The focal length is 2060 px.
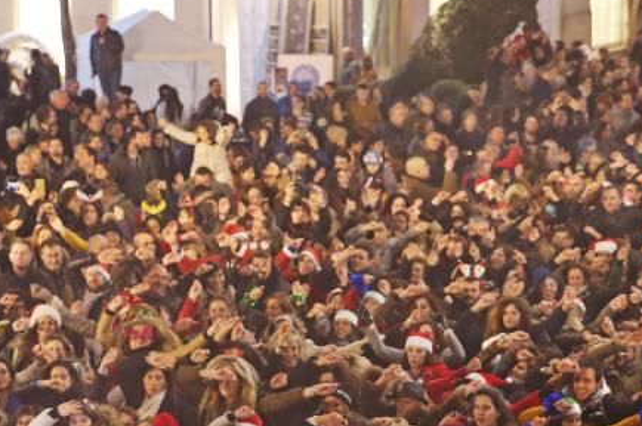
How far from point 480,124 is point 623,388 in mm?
8943

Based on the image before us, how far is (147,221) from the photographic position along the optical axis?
15470mm

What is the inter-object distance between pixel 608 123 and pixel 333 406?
33.5 ft

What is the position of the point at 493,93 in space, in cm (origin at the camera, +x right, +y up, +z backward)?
(189, 131, -2297)

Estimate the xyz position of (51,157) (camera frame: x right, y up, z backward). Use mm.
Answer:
(-2296, 474, -17491)

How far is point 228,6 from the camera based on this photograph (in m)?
29.8

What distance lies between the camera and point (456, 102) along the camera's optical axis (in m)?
21.9

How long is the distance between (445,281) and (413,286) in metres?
0.96

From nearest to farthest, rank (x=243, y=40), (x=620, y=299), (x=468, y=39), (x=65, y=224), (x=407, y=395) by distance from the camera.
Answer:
(x=407, y=395)
(x=620, y=299)
(x=65, y=224)
(x=468, y=39)
(x=243, y=40)

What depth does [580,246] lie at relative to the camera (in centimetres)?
1442

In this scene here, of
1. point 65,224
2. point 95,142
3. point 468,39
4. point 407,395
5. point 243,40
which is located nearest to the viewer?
point 407,395

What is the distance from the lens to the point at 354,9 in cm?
2940

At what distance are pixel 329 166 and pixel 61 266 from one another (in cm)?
488

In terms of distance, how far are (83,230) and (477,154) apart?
14.6ft

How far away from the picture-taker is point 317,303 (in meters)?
13.1

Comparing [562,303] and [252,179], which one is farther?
[252,179]

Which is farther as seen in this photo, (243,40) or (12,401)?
(243,40)

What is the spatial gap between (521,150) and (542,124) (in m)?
1.29

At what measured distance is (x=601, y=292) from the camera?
13201 mm

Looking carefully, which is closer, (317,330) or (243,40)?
(317,330)

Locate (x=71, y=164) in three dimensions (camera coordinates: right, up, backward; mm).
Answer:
(-2120, 411, -17500)

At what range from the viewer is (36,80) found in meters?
22.5

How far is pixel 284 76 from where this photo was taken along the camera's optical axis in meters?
26.8
